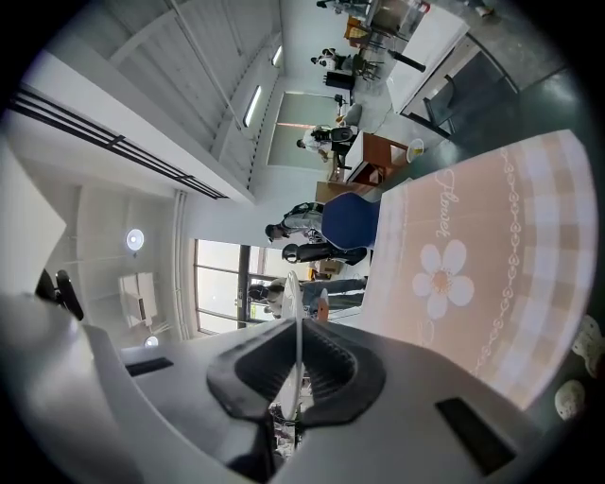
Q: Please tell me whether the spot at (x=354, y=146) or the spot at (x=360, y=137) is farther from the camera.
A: the spot at (x=354, y=146)
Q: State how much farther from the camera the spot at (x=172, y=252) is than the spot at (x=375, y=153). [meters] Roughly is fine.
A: approx. 2.1 m
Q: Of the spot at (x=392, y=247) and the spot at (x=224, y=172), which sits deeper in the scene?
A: the spot at (x=224, y=172)
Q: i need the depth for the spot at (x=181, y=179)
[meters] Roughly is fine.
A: approx. 2.2 m
